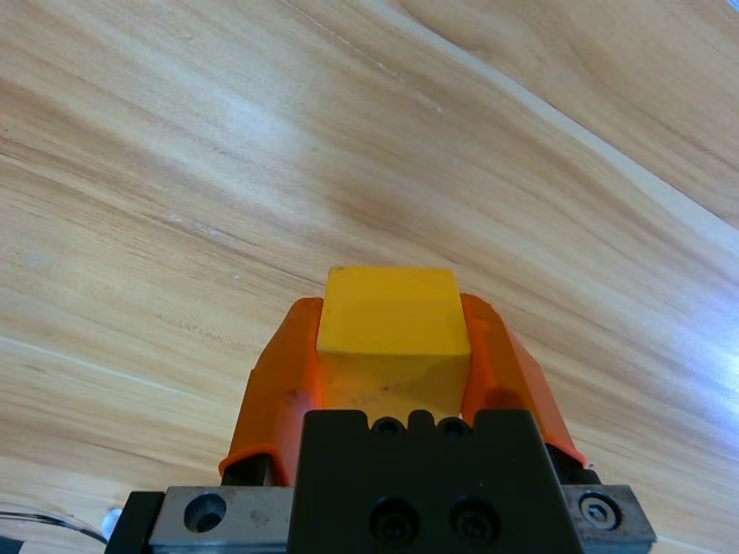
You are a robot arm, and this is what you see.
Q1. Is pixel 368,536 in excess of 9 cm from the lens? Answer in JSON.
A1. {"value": false}

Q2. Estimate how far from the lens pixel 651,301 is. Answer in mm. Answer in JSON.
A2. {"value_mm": 250}

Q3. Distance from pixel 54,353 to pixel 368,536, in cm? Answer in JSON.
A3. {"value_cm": 23.7}

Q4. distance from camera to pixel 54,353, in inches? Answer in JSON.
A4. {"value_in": 9.2}

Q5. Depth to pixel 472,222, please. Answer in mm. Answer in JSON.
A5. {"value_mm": 216}

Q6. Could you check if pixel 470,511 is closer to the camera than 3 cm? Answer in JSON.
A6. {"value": false}

